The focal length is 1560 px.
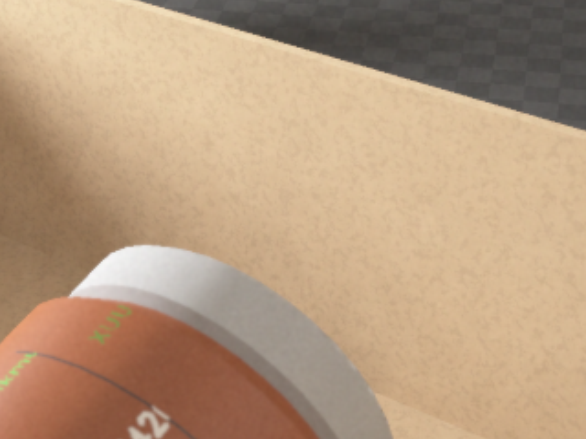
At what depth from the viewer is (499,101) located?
0.721 metres

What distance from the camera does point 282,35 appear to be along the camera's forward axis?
78.5cm

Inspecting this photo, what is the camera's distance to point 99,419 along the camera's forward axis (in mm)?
252

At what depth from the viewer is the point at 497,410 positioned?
50.1 cm
